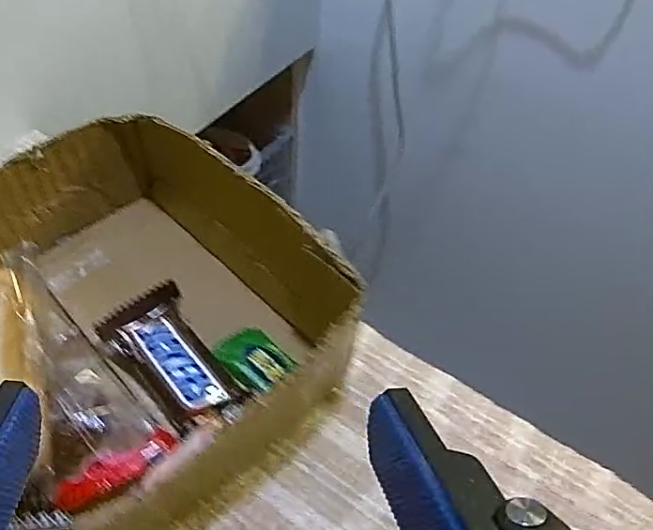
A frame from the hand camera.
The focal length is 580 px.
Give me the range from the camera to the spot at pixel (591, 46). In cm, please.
The depth is 50.0 cm.
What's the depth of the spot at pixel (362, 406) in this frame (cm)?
Roughly 25.2 cm.
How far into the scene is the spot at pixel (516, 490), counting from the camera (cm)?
I'd estimate 23.2 cm.
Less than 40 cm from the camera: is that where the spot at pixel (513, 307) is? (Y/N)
N
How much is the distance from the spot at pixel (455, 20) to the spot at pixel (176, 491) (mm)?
About 548 mm apart.
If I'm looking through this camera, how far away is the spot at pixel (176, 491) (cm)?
I'd say 17.7 cm.
